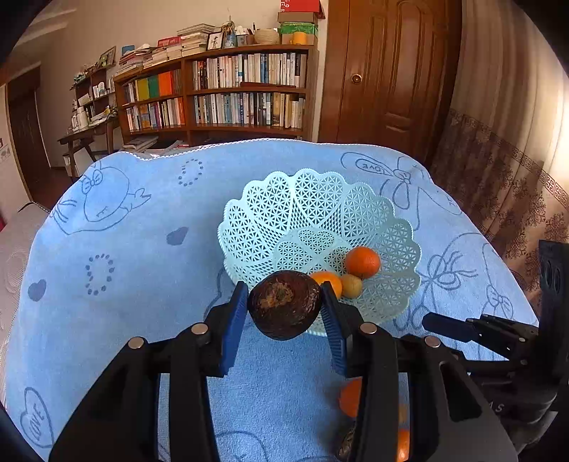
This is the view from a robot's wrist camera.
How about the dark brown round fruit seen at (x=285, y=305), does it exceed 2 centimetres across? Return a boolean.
true

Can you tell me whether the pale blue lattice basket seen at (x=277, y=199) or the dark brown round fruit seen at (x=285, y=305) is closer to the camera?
the dark brown round fruit

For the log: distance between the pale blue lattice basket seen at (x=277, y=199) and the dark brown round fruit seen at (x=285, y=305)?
About 19.2 centimetres apart.

